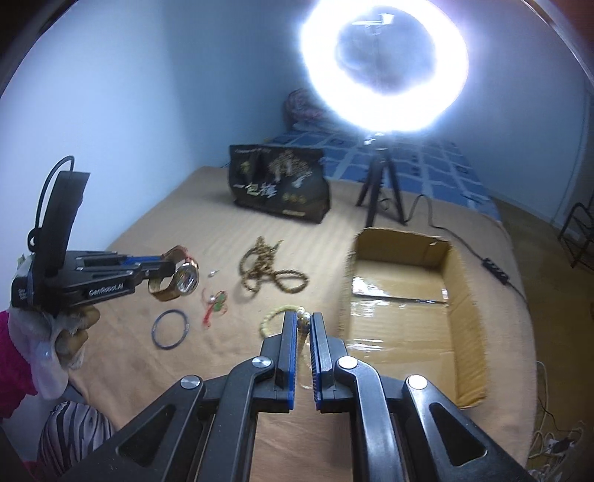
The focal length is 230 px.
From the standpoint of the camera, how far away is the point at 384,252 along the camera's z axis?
36.1cm

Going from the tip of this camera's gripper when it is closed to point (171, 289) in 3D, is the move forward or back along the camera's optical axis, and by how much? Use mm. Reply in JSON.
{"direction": "forward", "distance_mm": 58}

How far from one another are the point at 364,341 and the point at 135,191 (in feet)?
2.254

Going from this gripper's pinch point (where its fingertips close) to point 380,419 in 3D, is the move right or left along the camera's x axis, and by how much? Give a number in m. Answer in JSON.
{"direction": "right", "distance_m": 0.021}

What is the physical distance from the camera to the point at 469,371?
194 mm

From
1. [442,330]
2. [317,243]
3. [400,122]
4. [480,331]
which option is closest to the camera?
[480,331]

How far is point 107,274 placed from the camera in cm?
13.0

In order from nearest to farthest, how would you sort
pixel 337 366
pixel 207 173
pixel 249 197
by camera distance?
pixel 337 366, pixel 249 197, pixel 207 173

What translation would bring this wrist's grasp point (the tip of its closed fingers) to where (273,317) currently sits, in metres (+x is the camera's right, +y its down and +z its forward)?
(-0.037, 0.048, 0.186)

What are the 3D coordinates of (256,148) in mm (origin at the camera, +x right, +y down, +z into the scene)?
(-90, -234, 444)

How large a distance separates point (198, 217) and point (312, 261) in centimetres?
32.0

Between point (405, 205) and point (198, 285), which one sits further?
point (405, 205)

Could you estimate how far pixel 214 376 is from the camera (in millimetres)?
253

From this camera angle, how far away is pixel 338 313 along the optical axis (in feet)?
1.030

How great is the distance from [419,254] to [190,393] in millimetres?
377

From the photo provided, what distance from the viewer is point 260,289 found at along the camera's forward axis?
1.162ft

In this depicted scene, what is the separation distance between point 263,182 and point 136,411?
1.619 ft

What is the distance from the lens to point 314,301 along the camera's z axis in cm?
33.2

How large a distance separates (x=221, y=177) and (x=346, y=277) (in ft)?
1.882

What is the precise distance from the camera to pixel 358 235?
0.337 meters

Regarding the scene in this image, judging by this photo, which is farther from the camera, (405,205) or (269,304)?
(405,205)

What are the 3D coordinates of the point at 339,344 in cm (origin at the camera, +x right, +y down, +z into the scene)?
(1.7, 3.7, 9.1)

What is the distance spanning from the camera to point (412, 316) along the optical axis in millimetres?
292

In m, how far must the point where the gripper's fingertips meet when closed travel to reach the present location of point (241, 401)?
0.076

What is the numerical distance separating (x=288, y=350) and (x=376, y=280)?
0.288 meters

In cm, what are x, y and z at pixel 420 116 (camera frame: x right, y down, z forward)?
(18.6, -21.7, 26.4)
